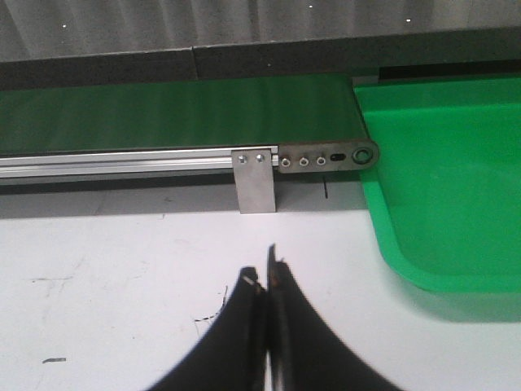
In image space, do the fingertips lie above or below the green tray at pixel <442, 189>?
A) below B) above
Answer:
A
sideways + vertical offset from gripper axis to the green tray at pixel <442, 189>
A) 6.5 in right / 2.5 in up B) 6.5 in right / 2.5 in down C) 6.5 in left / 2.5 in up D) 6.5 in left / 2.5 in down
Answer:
B
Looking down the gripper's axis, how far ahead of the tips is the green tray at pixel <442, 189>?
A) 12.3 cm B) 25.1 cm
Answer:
B
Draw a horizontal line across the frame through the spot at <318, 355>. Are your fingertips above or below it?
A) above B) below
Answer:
A
